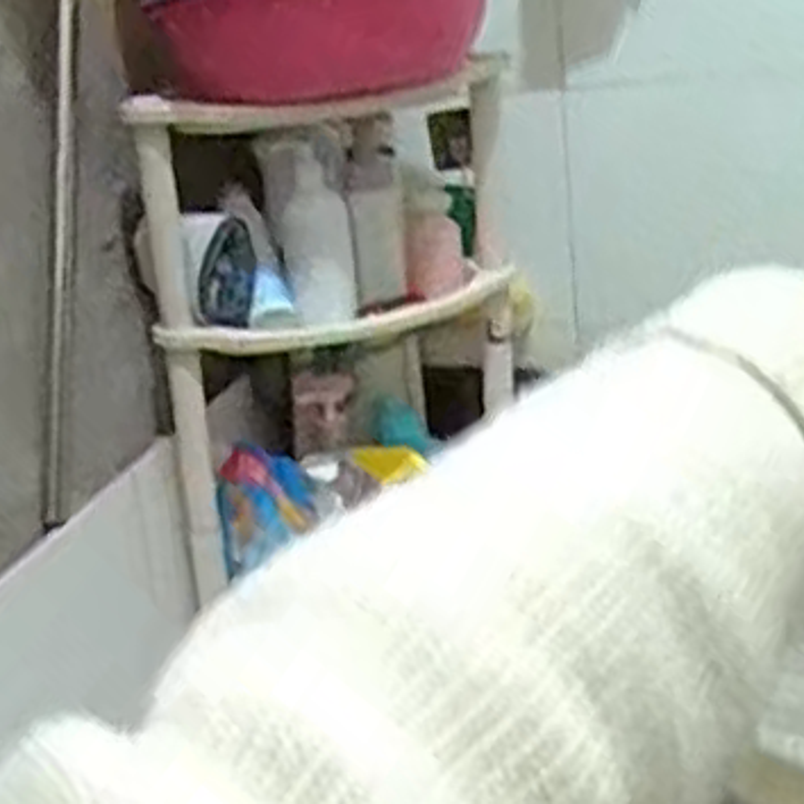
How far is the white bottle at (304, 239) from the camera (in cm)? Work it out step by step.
Edges: (288, 131), (333, 322)
True size ≈ 16.2 cm
Size in the image = √((333 - 288)² + (322 - 131)²) = 196 px
Focal length ≈ 1310 px
Distance = focal length · true size / size in the image = 1310 · 16.2 / 196 = 108.3 cm
